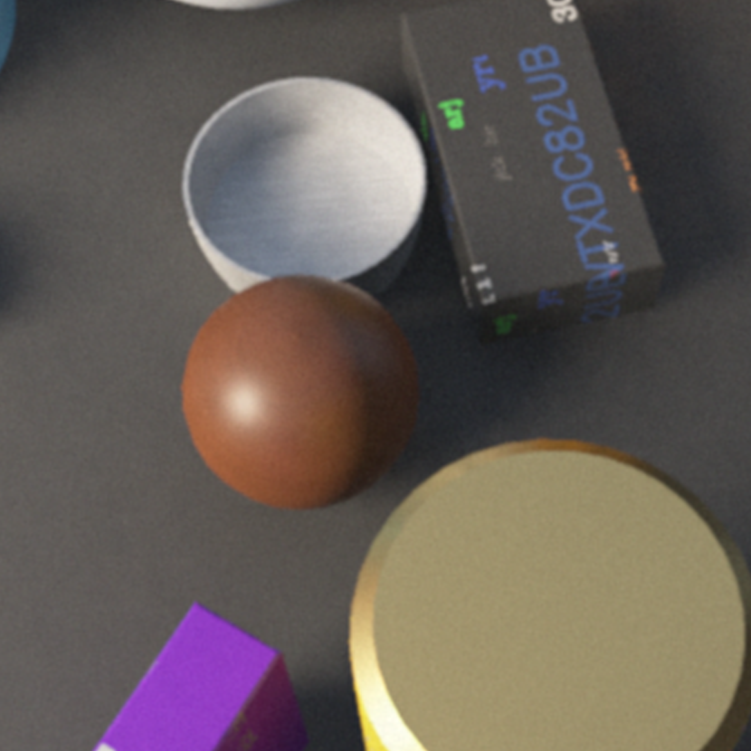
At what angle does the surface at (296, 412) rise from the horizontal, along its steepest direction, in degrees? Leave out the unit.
36

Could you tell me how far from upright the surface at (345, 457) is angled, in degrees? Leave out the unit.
26

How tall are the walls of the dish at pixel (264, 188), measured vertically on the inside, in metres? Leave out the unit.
0.021

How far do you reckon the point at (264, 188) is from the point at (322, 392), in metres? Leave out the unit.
0.099

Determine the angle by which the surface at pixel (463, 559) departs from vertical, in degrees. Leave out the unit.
90

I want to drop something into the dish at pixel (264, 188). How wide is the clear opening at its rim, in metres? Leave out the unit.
0.060

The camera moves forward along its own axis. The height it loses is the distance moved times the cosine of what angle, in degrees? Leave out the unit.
26

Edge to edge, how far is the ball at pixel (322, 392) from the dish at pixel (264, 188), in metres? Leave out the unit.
0.003

